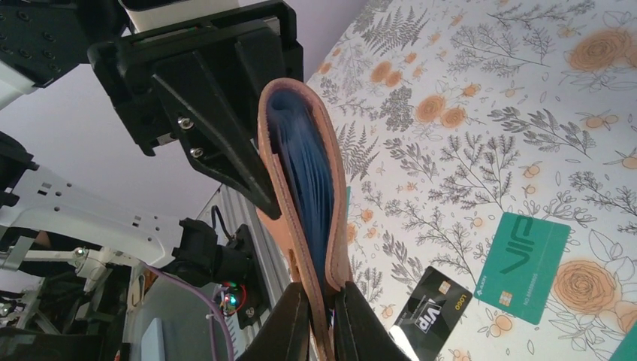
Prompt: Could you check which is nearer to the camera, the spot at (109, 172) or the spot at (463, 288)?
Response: The spot at (463, 288)

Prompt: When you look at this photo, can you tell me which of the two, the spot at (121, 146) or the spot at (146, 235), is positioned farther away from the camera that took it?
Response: The spot at (121, 146)

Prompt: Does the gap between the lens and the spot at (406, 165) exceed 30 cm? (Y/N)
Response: Y

